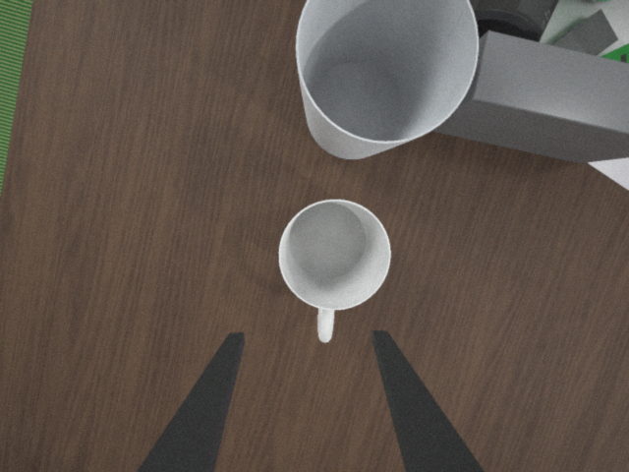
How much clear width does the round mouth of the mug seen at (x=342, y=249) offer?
81 mm
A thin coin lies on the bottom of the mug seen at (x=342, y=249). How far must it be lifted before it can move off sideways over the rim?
83 mm
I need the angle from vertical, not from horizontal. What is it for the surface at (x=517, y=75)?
90 degrees
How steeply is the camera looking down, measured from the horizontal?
83 degrees
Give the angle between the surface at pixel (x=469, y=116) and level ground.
90 degrees
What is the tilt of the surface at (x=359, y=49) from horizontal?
87 degrees
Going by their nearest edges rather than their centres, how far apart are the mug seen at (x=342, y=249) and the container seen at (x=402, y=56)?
36 mm
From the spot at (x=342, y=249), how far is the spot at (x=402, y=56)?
175 mm
